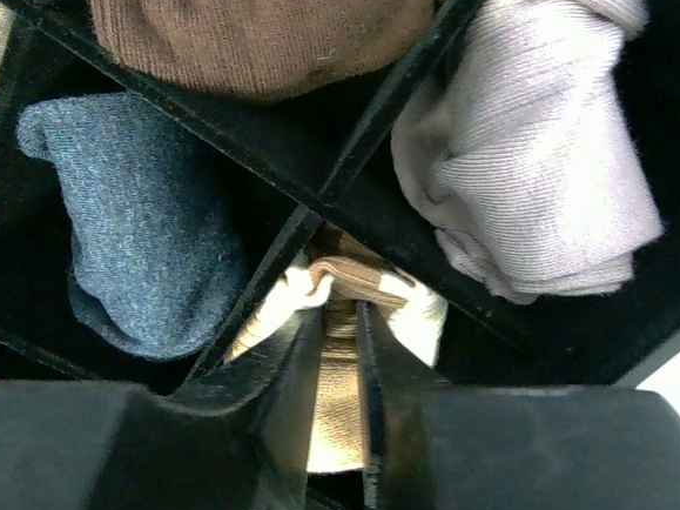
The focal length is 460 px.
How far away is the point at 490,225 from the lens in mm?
119

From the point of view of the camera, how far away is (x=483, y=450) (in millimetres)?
31

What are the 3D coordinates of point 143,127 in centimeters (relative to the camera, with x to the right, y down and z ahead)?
(-5.2, -3.4, 12.2)

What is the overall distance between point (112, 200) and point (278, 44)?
6.1 centimetres

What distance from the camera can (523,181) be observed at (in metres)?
0.108

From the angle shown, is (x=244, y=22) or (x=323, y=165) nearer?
(x=244, y=22)

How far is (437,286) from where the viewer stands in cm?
12.3

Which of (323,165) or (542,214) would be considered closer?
(542,214)

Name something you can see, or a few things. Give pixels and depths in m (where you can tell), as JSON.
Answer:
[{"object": "brown-and-cream sock", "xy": [345, 279], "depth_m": 0.126}, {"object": "dividers", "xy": [357, 123]}]

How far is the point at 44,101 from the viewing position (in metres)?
0.116

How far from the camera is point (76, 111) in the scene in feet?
0.377

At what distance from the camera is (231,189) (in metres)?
0.158

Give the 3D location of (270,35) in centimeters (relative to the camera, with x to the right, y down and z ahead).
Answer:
(-1.6, -5.0, 10.5)

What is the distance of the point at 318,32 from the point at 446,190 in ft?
0.191

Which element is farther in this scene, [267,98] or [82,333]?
[82,333]

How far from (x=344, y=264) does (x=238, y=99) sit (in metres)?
0.051

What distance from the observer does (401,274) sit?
0.129m

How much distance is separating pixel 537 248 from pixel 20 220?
0.490 feet
